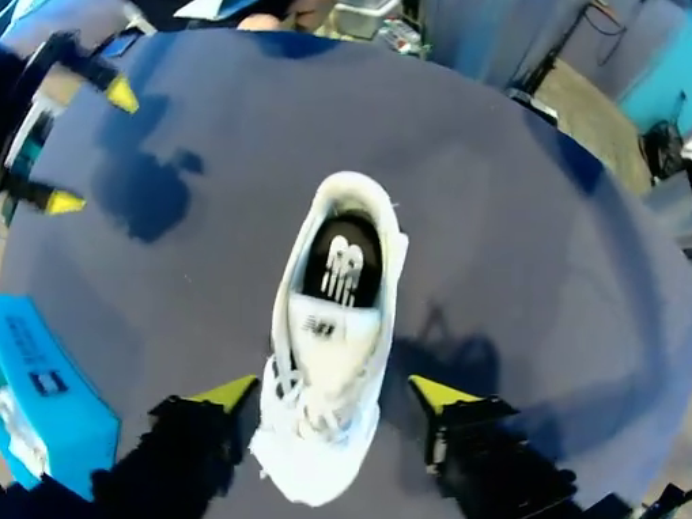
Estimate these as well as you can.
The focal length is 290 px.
The shoe near <331, 345> closer than the spot at <362, 135>? (Y/N)
=> Y
The spot at <529, 423> closer than the spot at <275, 82>? (Y/N)
=> Y
The spot at <424, 146> closer than the dark insole near <343, 260>? (Y/N)
=> N
The spot at <524, 404> closer than the spot at <326, 476>? (Y/N)
=> N
